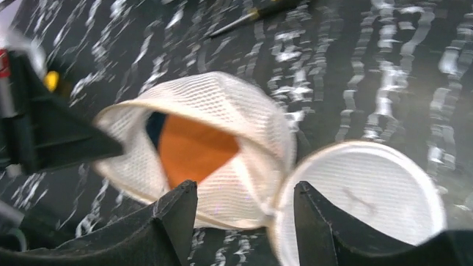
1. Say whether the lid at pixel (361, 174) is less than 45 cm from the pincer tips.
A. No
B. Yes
B. Yes
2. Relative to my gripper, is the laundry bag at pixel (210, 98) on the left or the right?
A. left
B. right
A. left
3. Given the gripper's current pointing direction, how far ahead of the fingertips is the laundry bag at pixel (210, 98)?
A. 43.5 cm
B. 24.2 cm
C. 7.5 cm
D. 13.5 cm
D. 13.5 cm
